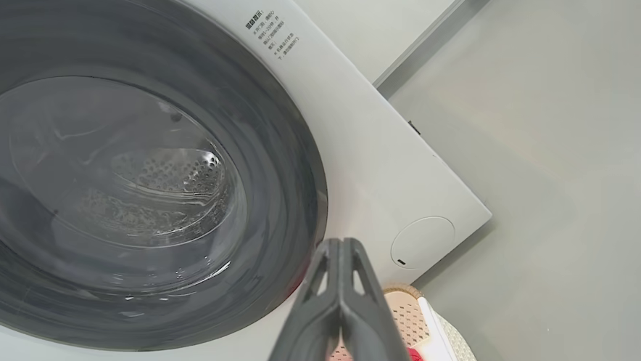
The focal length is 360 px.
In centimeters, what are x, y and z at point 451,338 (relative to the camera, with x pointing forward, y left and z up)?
(40.4, -16.1, -19.4)

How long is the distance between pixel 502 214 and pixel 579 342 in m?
0.24

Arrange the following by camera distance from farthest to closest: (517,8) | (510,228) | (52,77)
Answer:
(517,8)
(510,228)
(52,77)

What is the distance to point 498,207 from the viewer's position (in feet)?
1.92

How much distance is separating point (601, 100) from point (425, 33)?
562 millimetres

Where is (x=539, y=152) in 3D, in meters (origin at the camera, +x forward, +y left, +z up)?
(0.587, -0.372, 0.050)

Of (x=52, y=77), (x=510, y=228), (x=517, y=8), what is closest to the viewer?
(x=52, y=77)

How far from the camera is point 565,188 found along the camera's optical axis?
19.98 inches

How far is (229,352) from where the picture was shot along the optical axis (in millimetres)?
601

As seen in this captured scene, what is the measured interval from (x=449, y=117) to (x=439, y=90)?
0.463ft

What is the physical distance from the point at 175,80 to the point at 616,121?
0.60m

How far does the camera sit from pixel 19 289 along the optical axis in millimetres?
472

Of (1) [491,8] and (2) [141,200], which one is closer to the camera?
(2) [141,200]

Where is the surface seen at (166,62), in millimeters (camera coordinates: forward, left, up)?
(383, 148, 112)

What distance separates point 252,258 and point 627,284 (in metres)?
0.47

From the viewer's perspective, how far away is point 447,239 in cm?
55.8

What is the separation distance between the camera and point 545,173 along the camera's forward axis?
1.809 ft

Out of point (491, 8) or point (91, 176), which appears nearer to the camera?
point (91, 176)

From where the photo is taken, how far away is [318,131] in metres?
0.45

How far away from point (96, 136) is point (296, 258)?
0.28m

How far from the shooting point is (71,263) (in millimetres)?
503

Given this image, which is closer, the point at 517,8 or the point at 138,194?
the point at 138,194

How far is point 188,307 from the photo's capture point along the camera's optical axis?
52.5 centimetres
